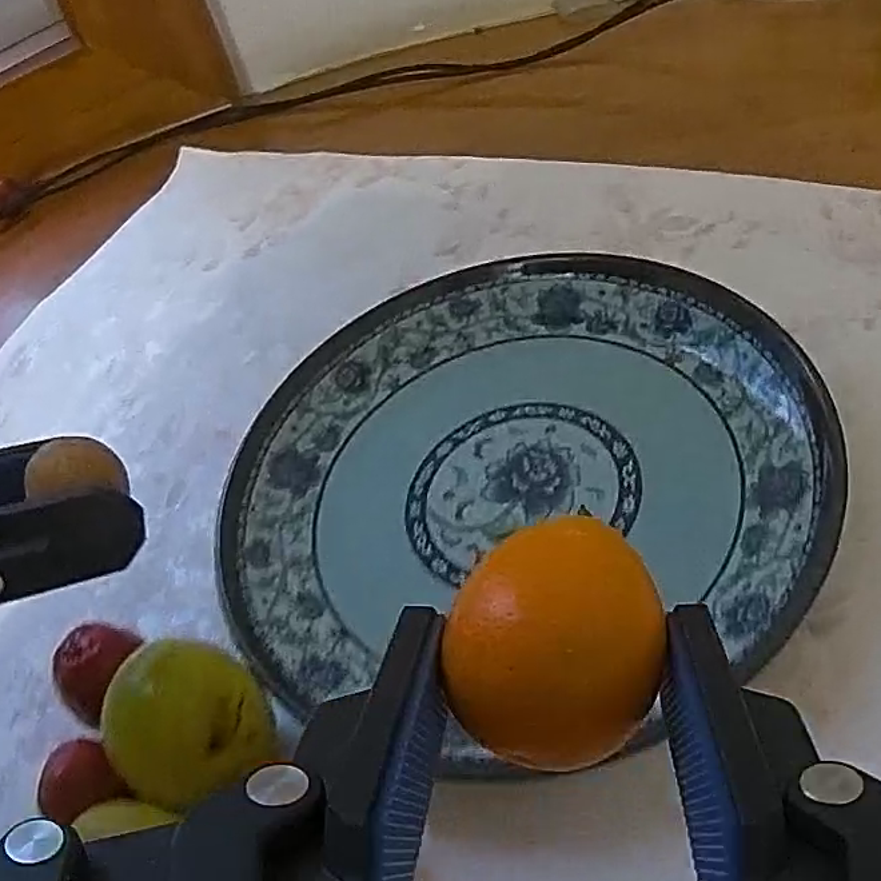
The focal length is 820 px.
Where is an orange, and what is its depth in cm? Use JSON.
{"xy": [554, 640], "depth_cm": 10.6}
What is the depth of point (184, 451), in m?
0.275
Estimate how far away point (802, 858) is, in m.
0.072
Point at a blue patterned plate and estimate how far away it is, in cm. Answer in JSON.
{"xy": [628, 393], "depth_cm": 25.1}
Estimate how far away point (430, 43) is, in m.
0.501
